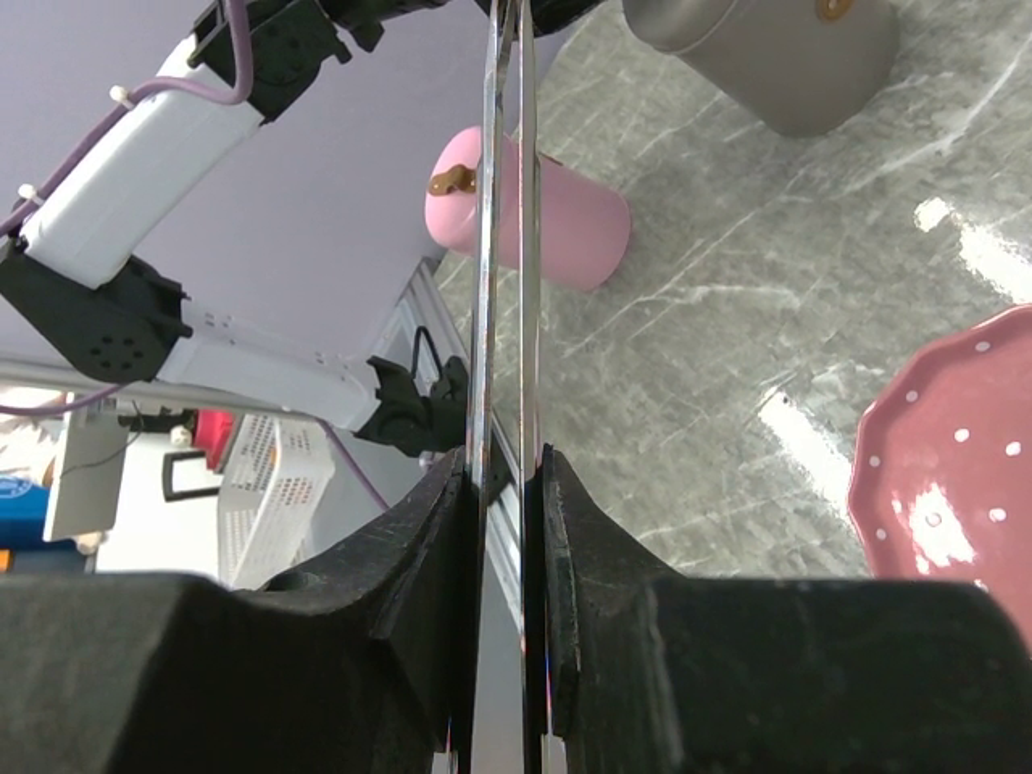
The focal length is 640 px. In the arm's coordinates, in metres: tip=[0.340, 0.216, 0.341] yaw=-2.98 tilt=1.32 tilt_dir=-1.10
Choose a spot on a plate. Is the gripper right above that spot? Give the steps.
Plate: at (940, 487)
Where the gripper would land: (974, 525)
Error right in the picture ≈ -0.014 m
Error up in the picture ≈ 0.021 m
Picture right, in the arm's axes = (cos(yaw), sin(yaw)) = (cos(-2.98), sin(-2.98)) = (-0.987, -0.161)
Picture up, in the arm's axes = (-sin(yaw), cos(yaw)) = (0.161, -0.987)
Move = error right × picture right + error up × picture up = -0.014 × (-0.987, -0.161) + 0.021 × (0.161, -0.987) = (0.017, -0.018) m
Goal = tip + move = (0.340, 0.216) + (0.017, -0.018) = (0.357, 0.198) m
Length of the move = √(0.017² + (-0.018)²) = 0.025 m
Lined up (within 0.02 m)? 0.025 ≥ 0.02, so no
